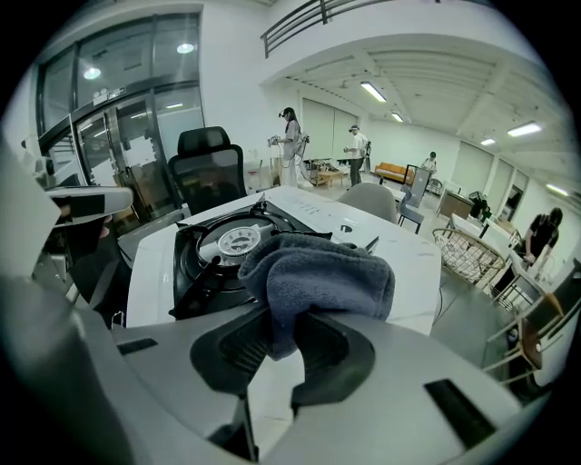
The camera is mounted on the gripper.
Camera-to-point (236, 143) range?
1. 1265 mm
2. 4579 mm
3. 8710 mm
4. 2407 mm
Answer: 4
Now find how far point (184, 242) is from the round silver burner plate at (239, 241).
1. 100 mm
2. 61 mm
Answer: 1
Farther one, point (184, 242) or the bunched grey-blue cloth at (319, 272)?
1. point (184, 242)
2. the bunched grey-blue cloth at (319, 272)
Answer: 1
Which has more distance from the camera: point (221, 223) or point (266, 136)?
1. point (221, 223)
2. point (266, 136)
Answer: 2
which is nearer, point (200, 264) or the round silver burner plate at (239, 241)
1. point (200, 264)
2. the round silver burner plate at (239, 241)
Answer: 1
